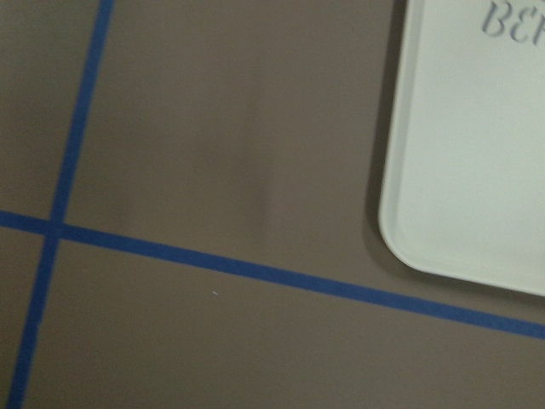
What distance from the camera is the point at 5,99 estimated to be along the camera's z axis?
0.889 ft

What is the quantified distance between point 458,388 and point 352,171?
0.165 metres

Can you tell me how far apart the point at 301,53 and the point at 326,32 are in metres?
0.024

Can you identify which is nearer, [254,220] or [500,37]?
[254,220]

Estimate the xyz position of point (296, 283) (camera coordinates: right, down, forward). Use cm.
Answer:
(1.6, 5.2, 26.9)

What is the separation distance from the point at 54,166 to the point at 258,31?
171 millimetres

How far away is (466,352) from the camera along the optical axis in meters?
0.272

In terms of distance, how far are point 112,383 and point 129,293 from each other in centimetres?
5.7

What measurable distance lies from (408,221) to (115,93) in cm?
22.2

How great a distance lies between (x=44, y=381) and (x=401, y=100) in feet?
0.993

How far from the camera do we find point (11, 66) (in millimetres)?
274

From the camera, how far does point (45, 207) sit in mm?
264

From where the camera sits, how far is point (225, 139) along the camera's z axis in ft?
0.910

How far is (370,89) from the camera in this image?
28.6cm

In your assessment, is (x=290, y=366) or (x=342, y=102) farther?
(x=342, y=102)

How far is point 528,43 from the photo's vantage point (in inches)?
11.76

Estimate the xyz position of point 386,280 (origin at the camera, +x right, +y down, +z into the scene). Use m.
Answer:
(0.078, 0.051, 0.273)

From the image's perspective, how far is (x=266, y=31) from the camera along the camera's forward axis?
0.288 metres

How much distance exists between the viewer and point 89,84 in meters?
0.276

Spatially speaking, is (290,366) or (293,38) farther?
(293,38)

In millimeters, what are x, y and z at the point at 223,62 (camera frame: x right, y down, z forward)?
(-35, -103, 283)
